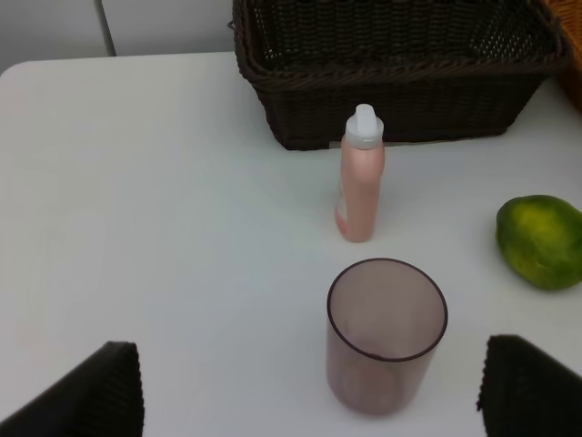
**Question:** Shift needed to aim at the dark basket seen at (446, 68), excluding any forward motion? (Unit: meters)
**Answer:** 0.125 right, then 0.011 up

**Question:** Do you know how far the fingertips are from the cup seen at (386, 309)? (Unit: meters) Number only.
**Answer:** 0.254

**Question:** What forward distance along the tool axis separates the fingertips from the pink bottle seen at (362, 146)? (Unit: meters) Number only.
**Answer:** 0.294

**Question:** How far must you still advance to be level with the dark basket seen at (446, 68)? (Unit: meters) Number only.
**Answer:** 0.376

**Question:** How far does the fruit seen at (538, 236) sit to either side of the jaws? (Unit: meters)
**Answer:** 0.178 right

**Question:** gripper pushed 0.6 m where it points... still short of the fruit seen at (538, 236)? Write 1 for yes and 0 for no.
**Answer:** 0

